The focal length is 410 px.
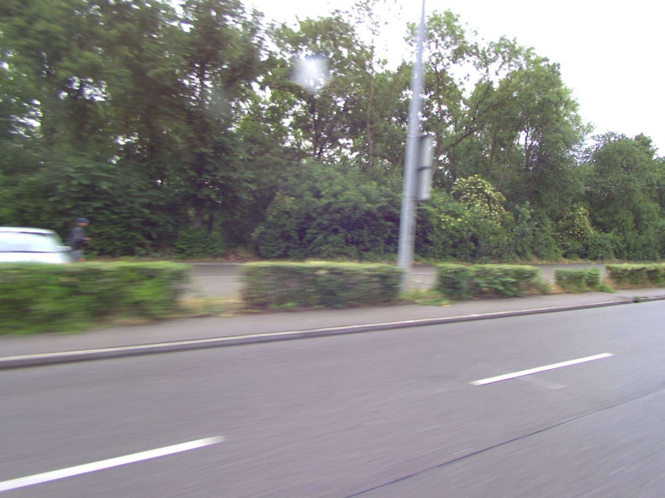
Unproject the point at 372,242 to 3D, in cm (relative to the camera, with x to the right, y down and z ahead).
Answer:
(246, -35, 2526)

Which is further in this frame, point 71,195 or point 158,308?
point 71,195

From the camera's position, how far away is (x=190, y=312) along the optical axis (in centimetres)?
762

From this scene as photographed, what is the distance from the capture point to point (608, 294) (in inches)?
533

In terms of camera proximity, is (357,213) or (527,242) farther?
(527,242)

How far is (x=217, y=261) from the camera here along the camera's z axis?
2054 centimetres

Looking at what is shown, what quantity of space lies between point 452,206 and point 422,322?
22.1m

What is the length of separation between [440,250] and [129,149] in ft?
68.6

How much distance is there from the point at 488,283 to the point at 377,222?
1403 centimetres

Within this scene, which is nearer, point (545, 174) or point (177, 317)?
point (177, 317)

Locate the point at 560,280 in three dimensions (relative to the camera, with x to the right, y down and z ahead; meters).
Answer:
(7.89, 1.05, 13.99)

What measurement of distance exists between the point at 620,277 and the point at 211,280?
1596 cm

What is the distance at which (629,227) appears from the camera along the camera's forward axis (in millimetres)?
47778

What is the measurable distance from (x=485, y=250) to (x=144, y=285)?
91.5ft

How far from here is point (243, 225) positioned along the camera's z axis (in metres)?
30.0

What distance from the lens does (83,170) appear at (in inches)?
803

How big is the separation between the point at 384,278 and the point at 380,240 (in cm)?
1605

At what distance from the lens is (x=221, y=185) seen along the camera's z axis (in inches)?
1006

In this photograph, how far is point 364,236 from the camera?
24865 mm

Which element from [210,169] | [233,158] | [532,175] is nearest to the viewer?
[210,169]

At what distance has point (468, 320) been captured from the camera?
346 inches

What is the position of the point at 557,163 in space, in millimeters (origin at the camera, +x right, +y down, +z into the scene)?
(21012, -7681, 37869)

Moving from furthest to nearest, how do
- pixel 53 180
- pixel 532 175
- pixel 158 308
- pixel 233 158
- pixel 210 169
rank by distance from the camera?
1. pixel 532 175
2. pixel 233 158
3. pixel 210 169
4. pixel 53 180
5. pixel 158 308
